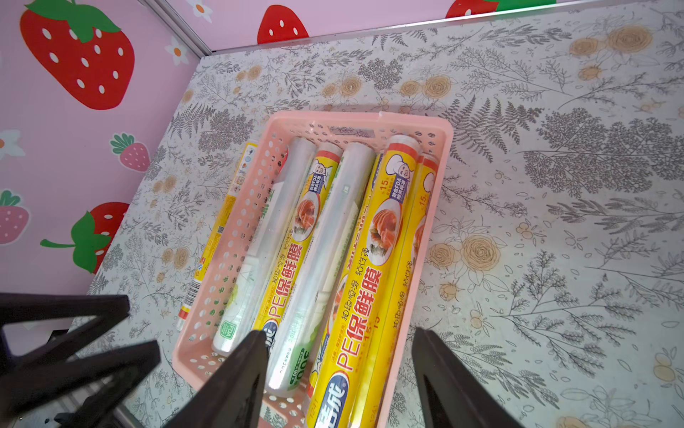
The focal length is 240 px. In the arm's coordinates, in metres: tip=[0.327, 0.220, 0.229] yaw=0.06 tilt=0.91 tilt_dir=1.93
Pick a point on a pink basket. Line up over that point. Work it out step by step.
Pink basket: pixel (338, 128)
Going straight down, the gripper lands at: (398, 330)
Error right in the picture ≈ -0.055 m
Error up in the picture ≈ 0.229 m
Picture right, in the arm's axes = (cos(yaw), sin(yaw)) = (cos(0.06), sin(0.06)) = (0.998, 0.060)
Picture up, in the arm's axes = (-sin(yaw), cos(yaw)) = (-0.060, 0.998)
Move = error right × picture right + error up × picture up = -0.055 × (0.998, 0.060) + 0.229 × (-0.060, 0.998) = (-0.069, 0.225) m
Target = tip + move = (0.327, 0.220) + (-0.069, 0.225) = (0.258, 0.445) m
Length of the move = √((-0.069)² + 0.225²) = 0.235 m
Lined up before the move (within 0.02 m)? 0.235 ≥ 0.02, so no
